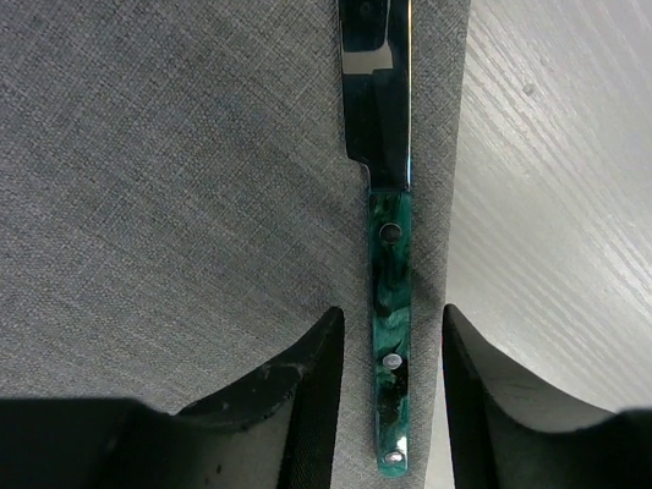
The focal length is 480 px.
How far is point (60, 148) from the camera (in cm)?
11.6
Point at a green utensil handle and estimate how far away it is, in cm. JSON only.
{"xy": [389, 205], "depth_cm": 13.5}
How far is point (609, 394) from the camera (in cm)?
19.8
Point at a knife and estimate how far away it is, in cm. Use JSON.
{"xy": [376, 16], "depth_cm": 11.4}
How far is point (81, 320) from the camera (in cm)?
13.8
